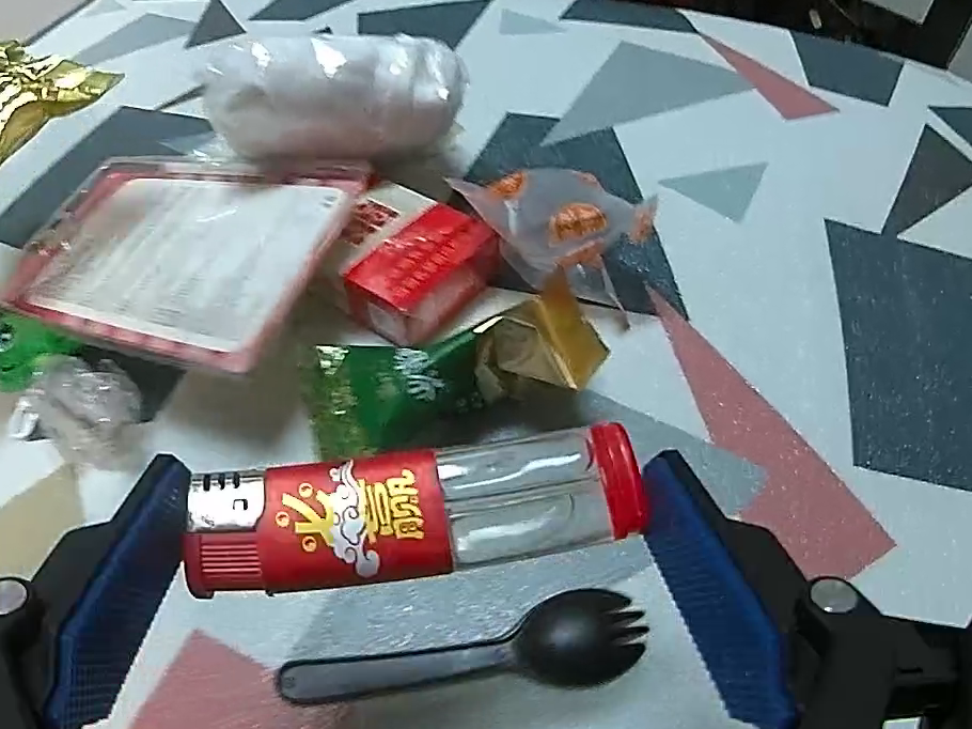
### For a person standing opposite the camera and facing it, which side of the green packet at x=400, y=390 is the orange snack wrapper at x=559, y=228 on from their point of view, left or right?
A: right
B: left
B

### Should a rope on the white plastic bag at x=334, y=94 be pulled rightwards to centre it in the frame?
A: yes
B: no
A

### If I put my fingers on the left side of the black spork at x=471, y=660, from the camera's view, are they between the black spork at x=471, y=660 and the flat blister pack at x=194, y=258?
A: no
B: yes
B

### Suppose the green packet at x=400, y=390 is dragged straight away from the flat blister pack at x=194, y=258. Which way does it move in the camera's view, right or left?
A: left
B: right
B

